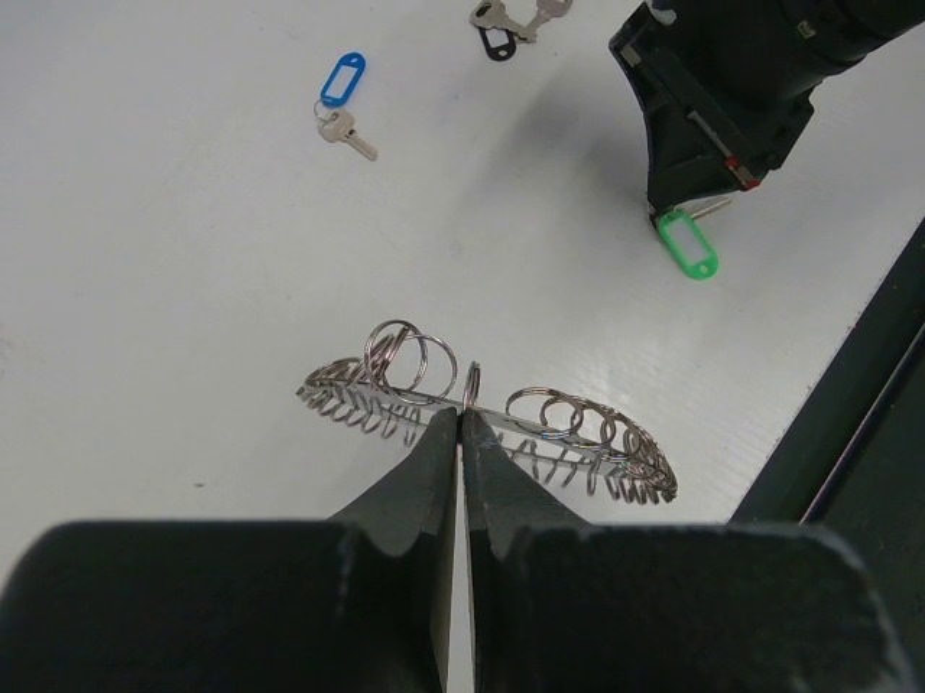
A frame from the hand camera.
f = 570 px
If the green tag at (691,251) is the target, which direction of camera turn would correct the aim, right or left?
right
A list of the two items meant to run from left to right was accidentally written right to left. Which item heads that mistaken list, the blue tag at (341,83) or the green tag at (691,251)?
the green tag
